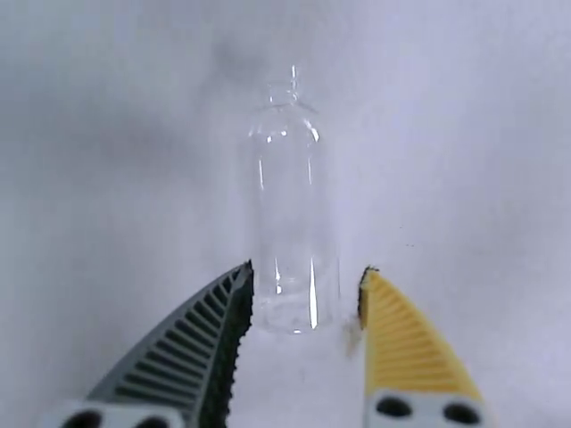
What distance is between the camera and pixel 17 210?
0.182 meters

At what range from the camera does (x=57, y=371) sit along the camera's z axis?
7.55 inches

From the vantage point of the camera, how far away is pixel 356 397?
0.214m

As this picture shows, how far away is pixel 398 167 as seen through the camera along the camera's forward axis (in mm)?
207

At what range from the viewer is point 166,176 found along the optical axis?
19.0cm

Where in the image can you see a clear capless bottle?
[290, 205]

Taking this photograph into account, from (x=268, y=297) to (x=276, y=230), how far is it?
0.034 meters

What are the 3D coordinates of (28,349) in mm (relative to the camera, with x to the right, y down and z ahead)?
(-121, 63, 189)

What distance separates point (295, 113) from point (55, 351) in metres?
0.161

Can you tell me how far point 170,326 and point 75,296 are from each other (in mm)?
117

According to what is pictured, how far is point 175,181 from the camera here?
0.627 feet

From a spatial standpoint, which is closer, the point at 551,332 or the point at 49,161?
the point at 49,161

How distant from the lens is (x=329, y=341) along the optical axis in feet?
0.690

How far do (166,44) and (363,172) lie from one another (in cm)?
11.1

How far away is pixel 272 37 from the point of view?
7.54 inches

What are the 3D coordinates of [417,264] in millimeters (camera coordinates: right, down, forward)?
(69, 26, 214)

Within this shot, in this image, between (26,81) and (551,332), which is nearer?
(26,81)
